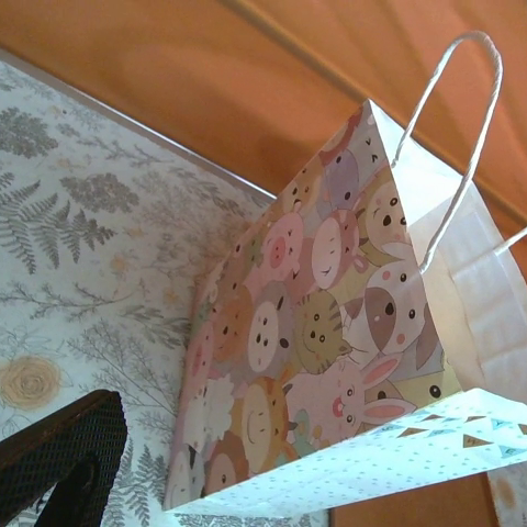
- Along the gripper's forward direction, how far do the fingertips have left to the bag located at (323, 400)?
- About 10.0 centimetres.
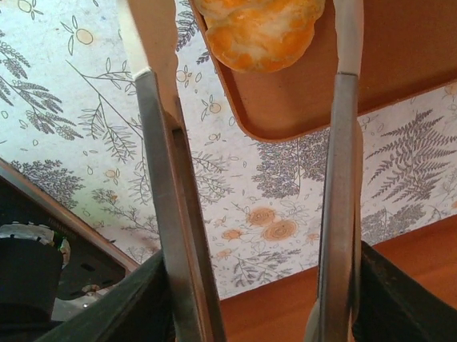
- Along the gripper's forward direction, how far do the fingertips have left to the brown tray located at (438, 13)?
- About 15.4 centimetres.
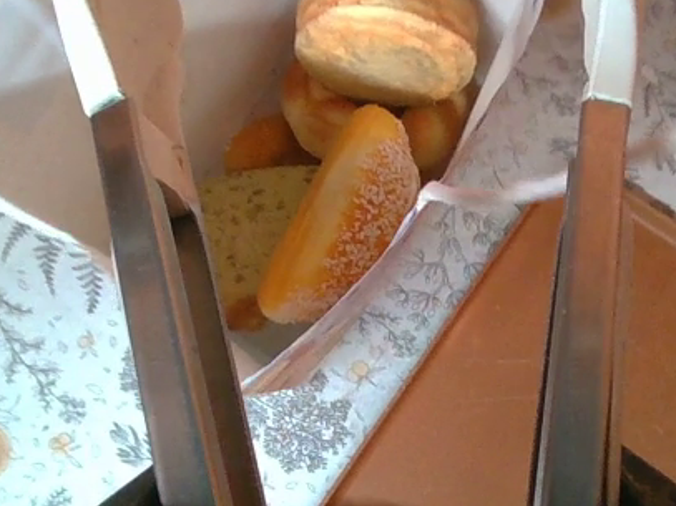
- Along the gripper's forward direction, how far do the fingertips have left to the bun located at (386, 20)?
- About 23.1 centimetres.
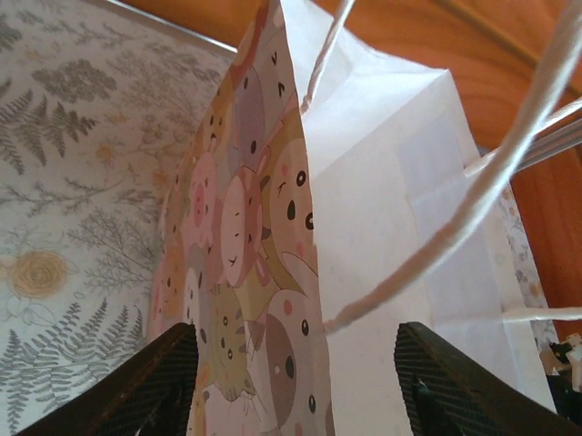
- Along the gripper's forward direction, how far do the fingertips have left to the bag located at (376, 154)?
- About 15.7 centimetres.
